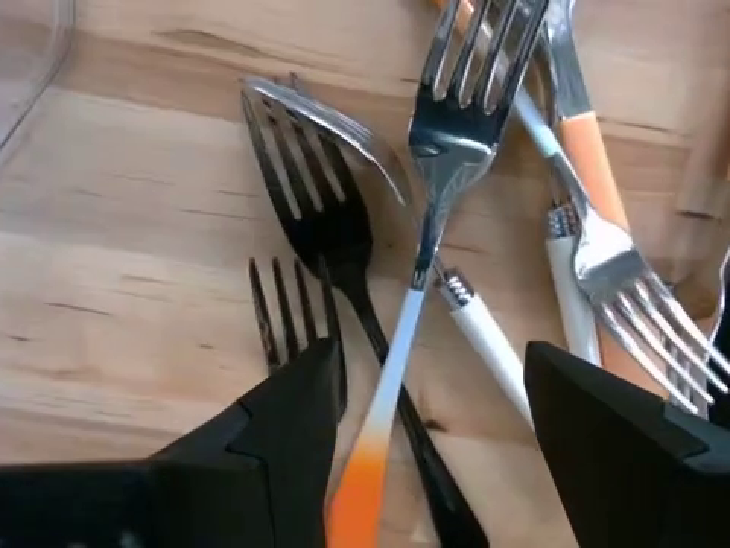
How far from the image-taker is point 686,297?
0.15 metres

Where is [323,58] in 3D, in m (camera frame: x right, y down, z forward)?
(-0.012, -0.062, 0.142)

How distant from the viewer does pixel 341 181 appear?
0.14m

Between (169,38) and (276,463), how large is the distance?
128 millimetres

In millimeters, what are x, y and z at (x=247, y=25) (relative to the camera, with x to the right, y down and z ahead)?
(-33, -70, 140)

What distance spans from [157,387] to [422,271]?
9.5 centimetres

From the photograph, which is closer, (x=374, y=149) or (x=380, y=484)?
(x=374, y=149)

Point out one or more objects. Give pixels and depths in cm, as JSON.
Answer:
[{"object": "orange-tipped handle", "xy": [380, 419], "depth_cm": 15.9}]

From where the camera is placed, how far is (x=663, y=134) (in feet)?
0.47

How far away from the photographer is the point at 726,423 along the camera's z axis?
149mm

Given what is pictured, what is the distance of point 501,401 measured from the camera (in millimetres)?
164

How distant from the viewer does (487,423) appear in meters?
0.17

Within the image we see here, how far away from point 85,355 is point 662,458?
0.16 meters

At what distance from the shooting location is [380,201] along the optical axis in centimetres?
15.0

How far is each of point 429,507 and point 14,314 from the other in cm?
15.0

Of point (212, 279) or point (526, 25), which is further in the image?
point (212, 279)

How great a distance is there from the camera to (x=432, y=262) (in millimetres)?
144
